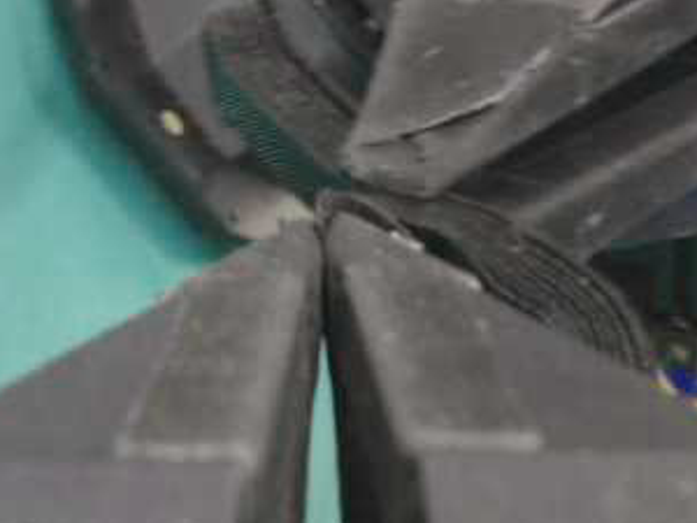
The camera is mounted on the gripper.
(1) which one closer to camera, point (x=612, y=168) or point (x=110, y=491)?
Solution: Point (x=110, y=491).
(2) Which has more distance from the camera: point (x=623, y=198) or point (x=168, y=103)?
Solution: Point (x=168, y=103).
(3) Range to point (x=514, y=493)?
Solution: 7.7cm.
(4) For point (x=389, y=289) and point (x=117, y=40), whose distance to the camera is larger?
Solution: Point (x=117, y=40).
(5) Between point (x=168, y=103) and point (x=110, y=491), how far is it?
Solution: 53.2cm.
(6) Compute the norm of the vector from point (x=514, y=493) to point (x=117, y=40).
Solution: 53.5cm.
